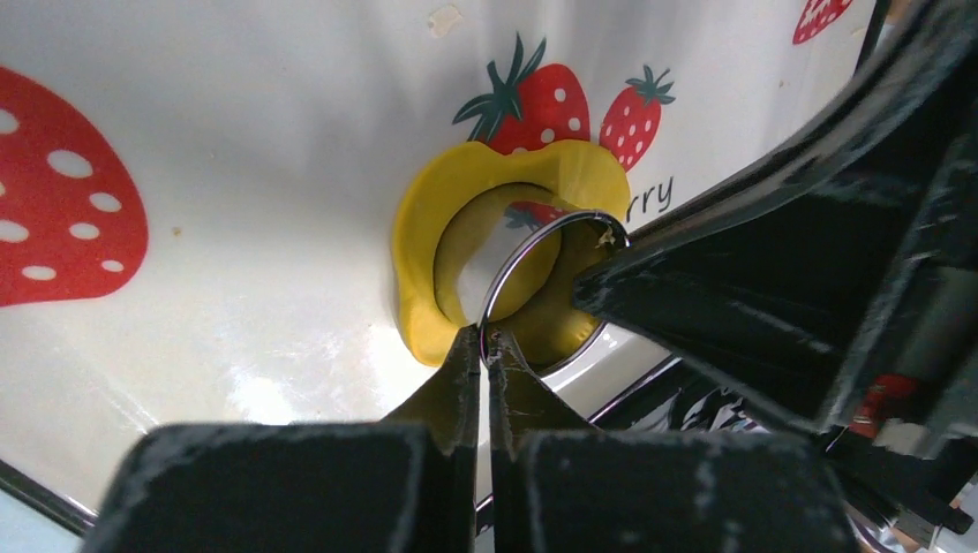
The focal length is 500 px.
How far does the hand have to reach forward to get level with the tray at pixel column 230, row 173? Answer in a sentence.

Depth-wise, along the approach, the tray at pixel column 230, row 173 lies in front of the fingers by 0.010 meters.

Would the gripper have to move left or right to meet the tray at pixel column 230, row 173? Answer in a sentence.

Compared with the jaws, the tray at pixel column 230, row 173 is off to the left.

